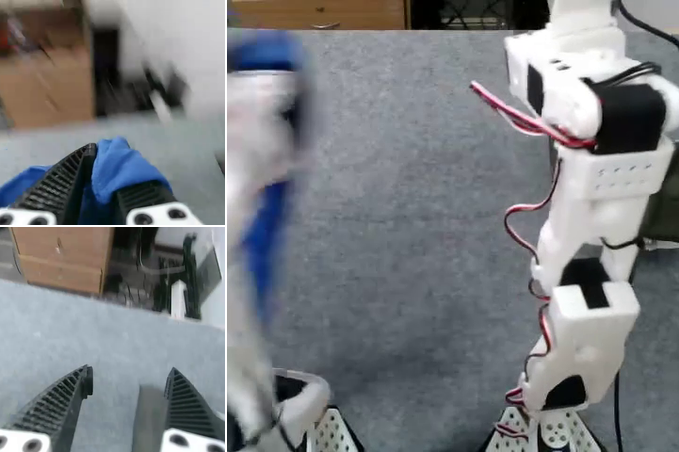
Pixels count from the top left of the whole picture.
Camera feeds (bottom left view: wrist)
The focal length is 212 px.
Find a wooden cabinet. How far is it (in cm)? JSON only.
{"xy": [65, 255], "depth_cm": 115.1}
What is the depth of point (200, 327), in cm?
44.3
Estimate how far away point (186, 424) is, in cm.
8.4
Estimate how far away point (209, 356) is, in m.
0.41
